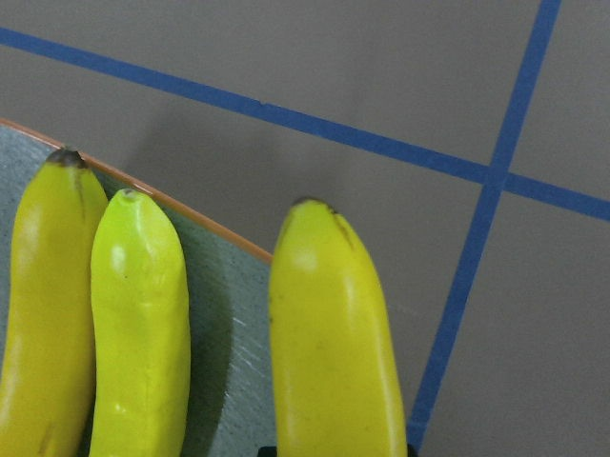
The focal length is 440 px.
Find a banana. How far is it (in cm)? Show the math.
Position in the image: (48, 385)
Edges: (10, 300), (90, 306)
Size in pixels = √((90 - 10)² + (306 - 300)²) = 80 px
True size ≈ 3.4 cm
Distance from the camera = focal length · true size / size in pixels = 440 · 3.4 / 80 = 18.7 cm
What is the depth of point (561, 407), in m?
0.229
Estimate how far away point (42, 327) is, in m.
0.191
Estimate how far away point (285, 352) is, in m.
0.141
